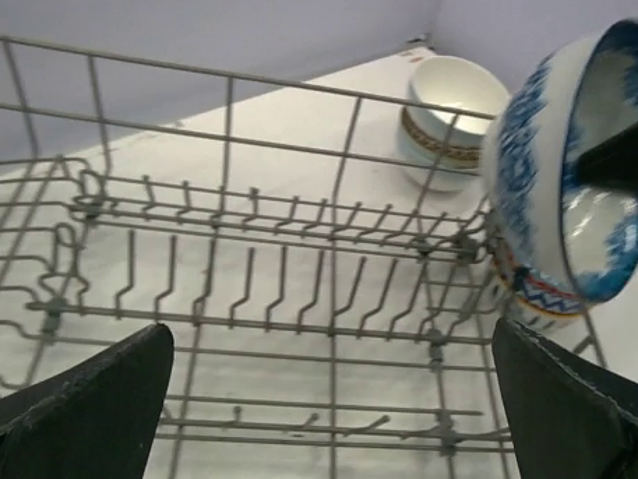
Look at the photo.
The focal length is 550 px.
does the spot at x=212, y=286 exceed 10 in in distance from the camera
Yes.
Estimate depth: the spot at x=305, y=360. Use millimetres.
457
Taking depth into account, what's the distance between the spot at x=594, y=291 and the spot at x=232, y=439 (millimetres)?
278
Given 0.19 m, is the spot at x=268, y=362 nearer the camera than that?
No.
